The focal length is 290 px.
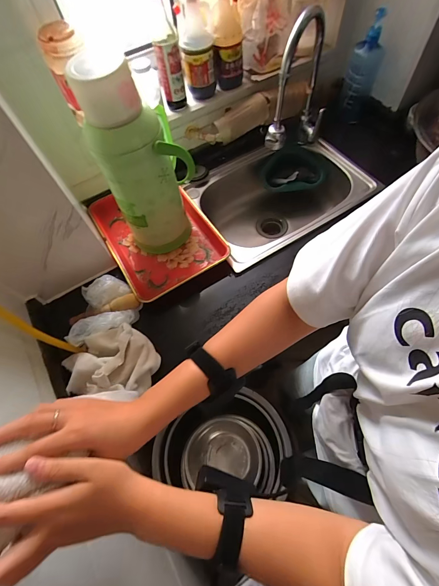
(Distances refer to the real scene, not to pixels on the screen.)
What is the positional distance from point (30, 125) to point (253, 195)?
639 millimetres

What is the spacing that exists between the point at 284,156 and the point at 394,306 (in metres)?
0.862

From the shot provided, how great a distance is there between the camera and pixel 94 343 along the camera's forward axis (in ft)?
2.105

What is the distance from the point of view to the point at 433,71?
857mm

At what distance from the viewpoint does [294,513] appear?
29.0 centimetres

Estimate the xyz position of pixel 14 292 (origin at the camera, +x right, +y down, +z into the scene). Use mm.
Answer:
(-469, 0, 669)

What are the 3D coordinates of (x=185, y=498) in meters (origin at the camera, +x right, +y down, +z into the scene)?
(-0.034, 0.204, 0.281)

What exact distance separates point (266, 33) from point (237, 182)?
0.389m

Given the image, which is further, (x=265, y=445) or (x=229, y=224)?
(x=229, y=224)

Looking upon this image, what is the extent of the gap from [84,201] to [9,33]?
0.373 m

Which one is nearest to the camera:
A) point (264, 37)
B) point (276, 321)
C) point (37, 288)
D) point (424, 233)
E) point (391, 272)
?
point (424, 233)

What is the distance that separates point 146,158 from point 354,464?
612 mm

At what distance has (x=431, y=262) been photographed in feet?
0.653

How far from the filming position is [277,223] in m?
1.008

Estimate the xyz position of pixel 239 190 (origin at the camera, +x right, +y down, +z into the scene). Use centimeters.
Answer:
(6.8, -34.6, 98.0)

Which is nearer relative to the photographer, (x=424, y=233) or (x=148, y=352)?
(x=424, y=233)

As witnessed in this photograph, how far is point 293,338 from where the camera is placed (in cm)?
36.7

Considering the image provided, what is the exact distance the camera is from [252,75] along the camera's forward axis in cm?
87.9

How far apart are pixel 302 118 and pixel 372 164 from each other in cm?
29.9

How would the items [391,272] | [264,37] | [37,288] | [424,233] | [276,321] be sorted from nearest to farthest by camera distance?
[424,233]
[391,272]
[276,321]
[37,288]
[264,37]

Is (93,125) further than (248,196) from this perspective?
No

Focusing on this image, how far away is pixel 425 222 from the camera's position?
207 millimetres

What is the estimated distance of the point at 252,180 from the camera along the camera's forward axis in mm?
978
